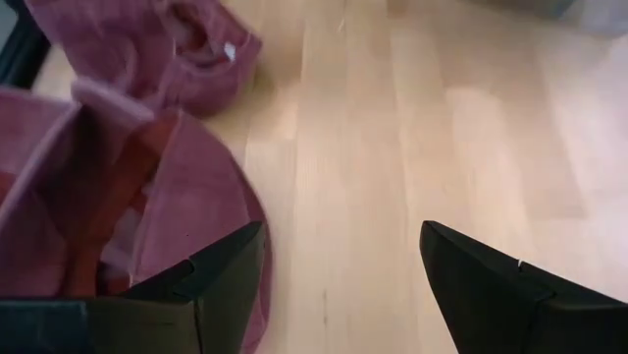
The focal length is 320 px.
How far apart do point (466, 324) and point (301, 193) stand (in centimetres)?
20.1

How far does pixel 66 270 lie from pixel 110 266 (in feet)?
0.101

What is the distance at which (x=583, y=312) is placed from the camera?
0.052 m

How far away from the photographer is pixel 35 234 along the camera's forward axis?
227 mm

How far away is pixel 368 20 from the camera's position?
0.357m

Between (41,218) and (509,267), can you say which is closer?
(509,267)

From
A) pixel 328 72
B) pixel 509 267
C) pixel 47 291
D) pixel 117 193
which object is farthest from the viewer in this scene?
pixel 328 72

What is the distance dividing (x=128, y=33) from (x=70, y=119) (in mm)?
97

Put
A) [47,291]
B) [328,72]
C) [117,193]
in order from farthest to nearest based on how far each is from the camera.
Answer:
1. [328,72]
2. [117,193]
3. [47,291]

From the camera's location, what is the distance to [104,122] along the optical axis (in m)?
0.260

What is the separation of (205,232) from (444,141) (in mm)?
218

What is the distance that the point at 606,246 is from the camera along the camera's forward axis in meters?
0.241

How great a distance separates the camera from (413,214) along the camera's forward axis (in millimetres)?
261

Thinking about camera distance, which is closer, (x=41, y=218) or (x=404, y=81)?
(x=41, y=218)

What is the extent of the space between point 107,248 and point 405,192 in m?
0.248

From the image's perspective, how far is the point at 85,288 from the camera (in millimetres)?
236

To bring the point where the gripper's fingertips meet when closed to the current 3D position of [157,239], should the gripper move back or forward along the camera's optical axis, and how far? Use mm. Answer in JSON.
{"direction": "forward", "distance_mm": 67}

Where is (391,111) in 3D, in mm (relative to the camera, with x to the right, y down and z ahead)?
(71, -65, 304)

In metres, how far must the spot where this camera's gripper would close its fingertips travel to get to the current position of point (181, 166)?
0.119

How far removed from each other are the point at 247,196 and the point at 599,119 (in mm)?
318

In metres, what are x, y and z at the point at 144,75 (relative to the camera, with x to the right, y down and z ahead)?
(-0.165, -0.100, 0.302)

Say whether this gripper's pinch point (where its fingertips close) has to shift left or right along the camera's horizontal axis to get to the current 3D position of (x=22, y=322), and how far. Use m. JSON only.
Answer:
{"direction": "left", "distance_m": 0.042}

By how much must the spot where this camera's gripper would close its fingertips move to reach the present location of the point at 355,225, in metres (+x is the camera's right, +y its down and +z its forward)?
(0.022, 0.018, 0.151)

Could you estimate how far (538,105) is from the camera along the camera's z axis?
29.6cm

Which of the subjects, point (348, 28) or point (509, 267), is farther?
point (348, 28)

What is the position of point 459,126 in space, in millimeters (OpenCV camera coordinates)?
(132, -49, 293)

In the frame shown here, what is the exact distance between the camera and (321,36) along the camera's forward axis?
350 millimetres
